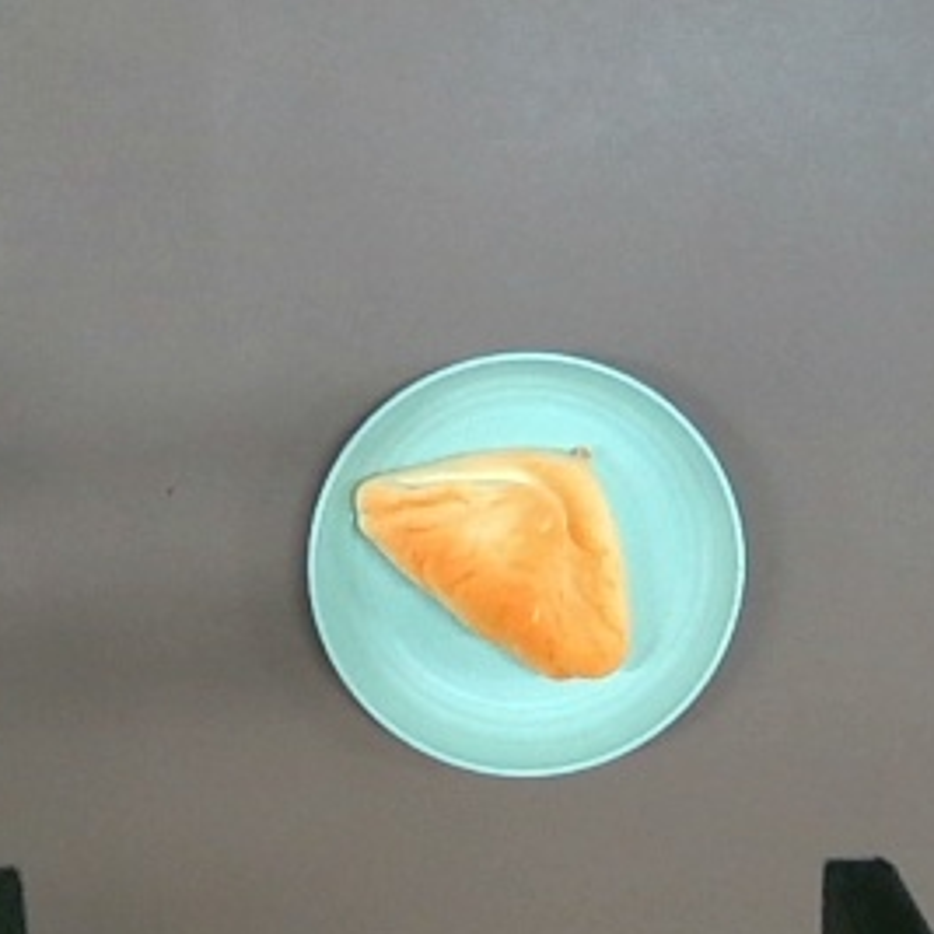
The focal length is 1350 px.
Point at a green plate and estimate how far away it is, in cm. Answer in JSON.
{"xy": [418, 669], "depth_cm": 62.9}
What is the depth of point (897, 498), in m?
0.639
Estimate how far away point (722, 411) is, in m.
0.631
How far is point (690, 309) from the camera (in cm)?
62.5
